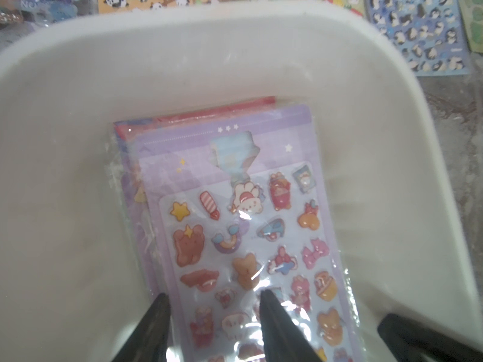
- In the direction the gripper is pointing, how far off is the blue penguin sheet at (420, 25) in cm? Return JSON.
- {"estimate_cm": 14.3}
- Relative to the claw's center line in the wrist camera, how far up or down is the blue penguin sheet at (420, 25) in cm? Return JSON. Positive means down.
- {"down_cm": -12.2}
- Side offset from my fingertips to the blue penguin sheet at (420, 25) in cm? Return JSON. Count right as positive.
- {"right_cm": 16.9}
